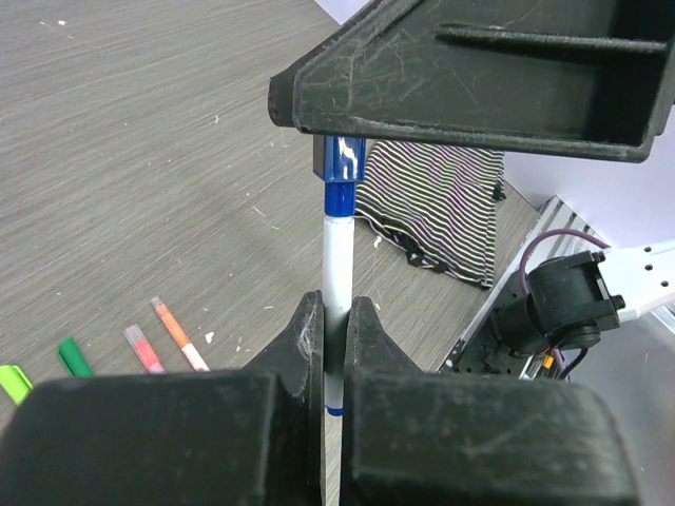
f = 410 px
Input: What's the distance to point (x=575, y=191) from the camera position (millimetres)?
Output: 691
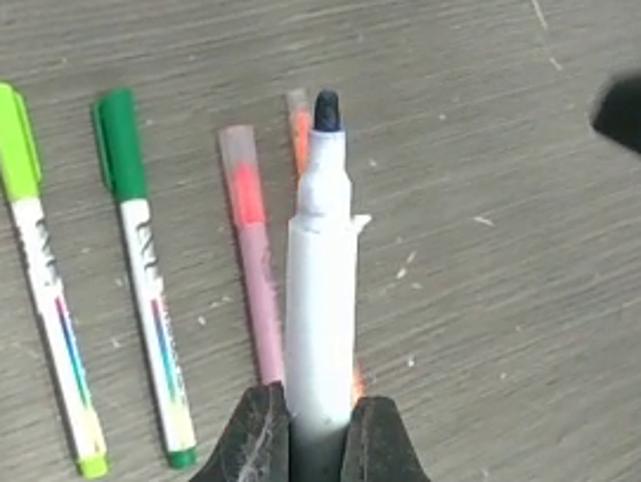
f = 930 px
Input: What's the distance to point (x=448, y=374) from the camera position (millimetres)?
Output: 401
